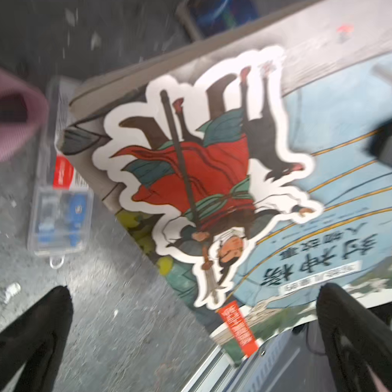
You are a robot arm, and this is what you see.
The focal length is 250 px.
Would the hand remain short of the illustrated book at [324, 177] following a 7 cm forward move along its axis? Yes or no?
No
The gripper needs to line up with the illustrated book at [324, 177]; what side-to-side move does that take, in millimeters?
60 right
